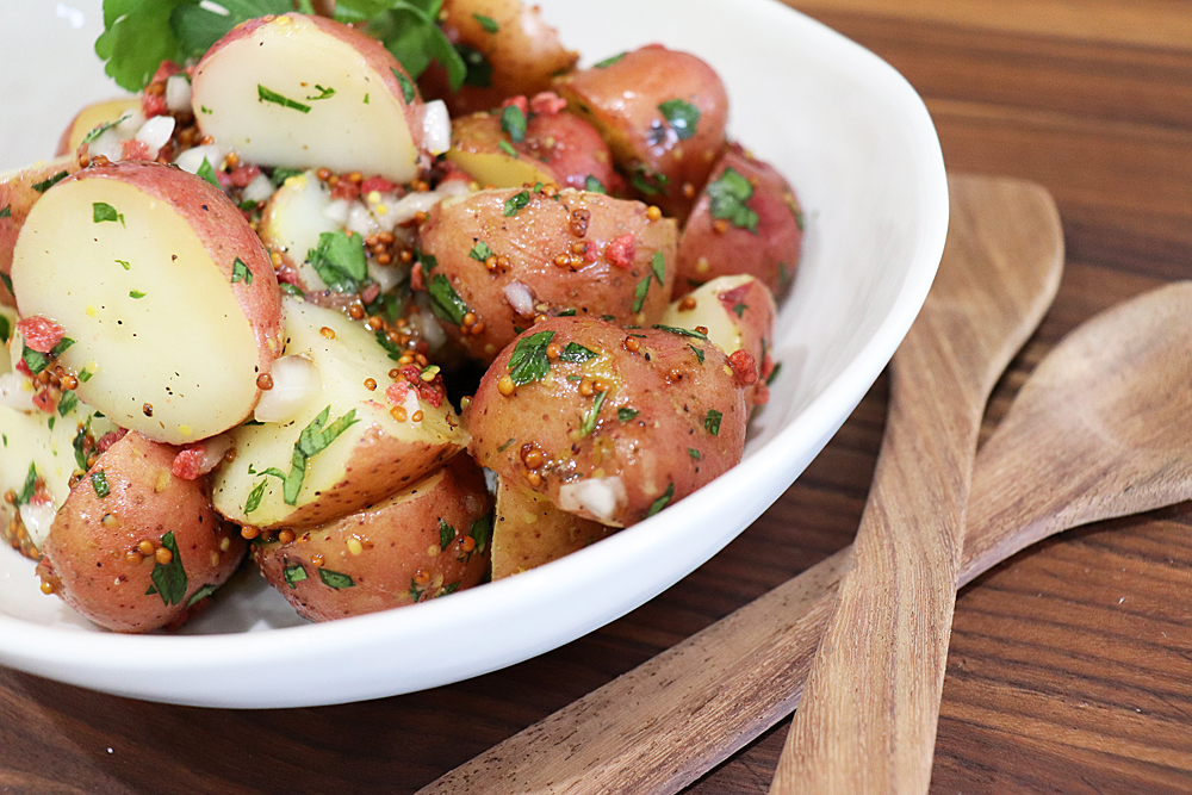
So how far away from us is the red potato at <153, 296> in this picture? Roughly 22.4 cm from the viewpoint.
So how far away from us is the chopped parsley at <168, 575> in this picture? Roughly 22.9 cm from the viewpoint.
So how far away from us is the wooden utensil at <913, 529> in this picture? Roughly 25.3 cm from the viewpoint.
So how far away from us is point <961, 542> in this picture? Roughly 25.0 cm from the viewpoint.
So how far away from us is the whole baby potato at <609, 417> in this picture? Roughly 21.7 cm from the viewpoint.
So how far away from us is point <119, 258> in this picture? Roughly 22.3 cm from the viewpoint.
